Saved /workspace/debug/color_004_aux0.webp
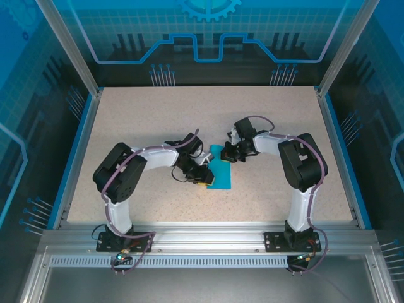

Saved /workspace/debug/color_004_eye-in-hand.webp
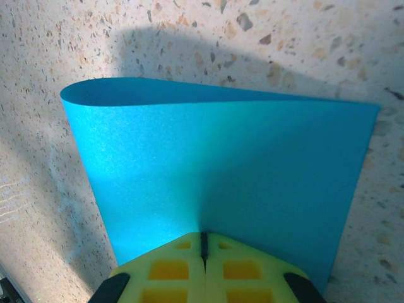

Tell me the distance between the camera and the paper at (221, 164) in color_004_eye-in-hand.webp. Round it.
8 centimeters

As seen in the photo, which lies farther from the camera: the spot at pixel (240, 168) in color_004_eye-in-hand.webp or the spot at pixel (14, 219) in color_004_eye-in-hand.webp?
the spot at pixel (14, 219) in color_004_eye-in-hand.webp

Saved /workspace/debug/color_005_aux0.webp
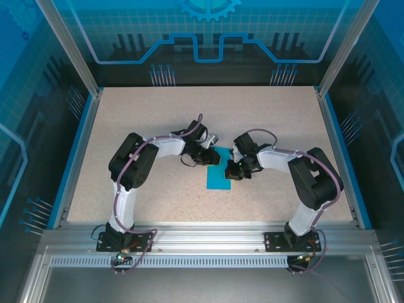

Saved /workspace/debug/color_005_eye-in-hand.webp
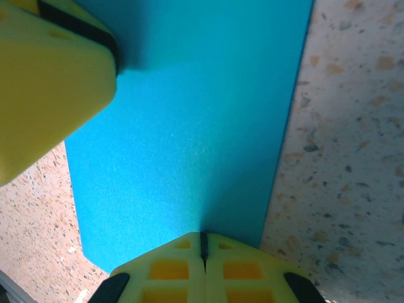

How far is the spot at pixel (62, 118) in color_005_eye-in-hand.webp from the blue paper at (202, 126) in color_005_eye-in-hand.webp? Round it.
4 centimeters

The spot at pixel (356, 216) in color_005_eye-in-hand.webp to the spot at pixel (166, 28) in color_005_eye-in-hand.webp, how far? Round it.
7 centimeters

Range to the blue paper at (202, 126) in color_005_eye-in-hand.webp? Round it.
8 centimeters

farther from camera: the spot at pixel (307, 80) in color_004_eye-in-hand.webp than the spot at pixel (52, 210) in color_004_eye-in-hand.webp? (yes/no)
no

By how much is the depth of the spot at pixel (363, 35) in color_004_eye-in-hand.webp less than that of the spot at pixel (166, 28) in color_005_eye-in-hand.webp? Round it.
2 centimeters

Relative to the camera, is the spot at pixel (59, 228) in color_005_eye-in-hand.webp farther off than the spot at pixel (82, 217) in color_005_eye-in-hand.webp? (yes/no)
yes

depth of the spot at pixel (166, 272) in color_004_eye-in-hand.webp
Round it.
7 centimeters

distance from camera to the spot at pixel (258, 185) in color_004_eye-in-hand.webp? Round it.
7 centimeters

